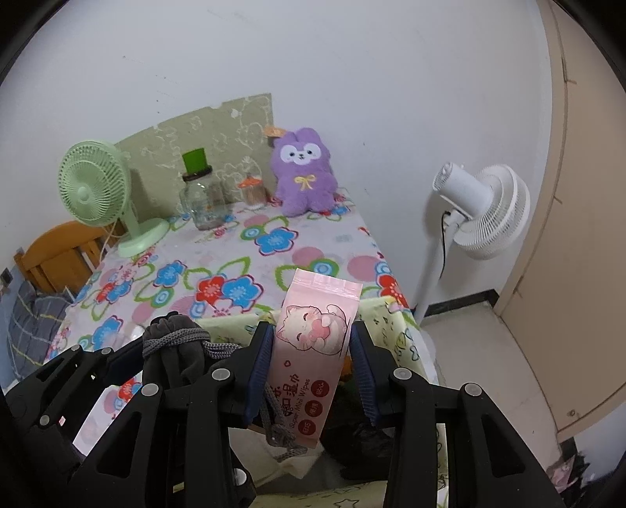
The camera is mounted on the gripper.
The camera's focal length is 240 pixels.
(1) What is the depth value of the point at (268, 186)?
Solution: It's about 620 mm away.
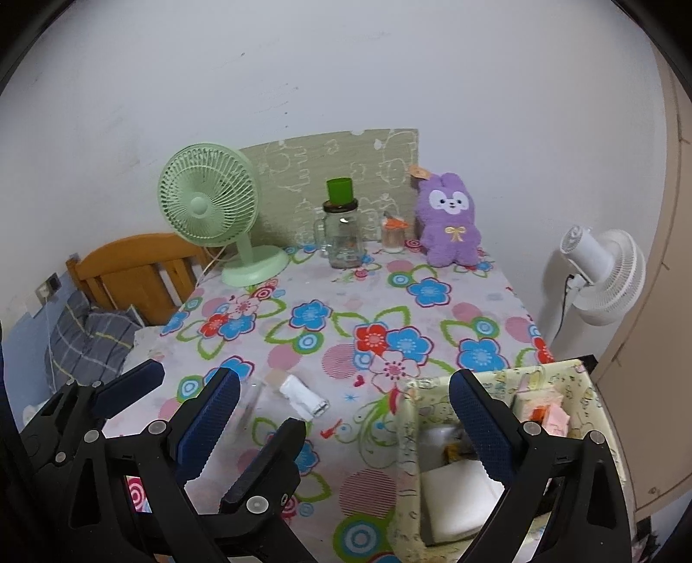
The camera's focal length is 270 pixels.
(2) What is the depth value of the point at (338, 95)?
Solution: It's about 469 mm away.
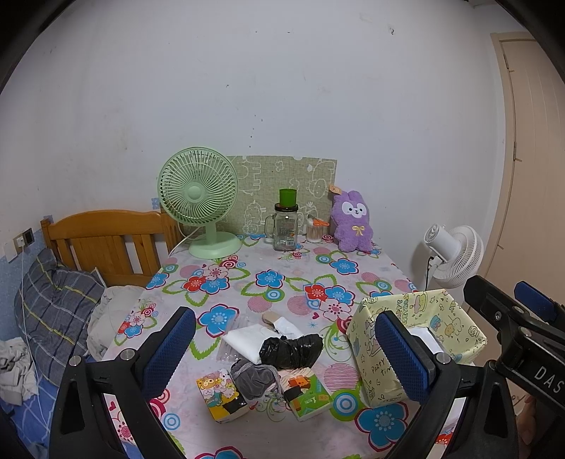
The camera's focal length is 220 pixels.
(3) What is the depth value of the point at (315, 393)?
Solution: It's about 243 mm away.
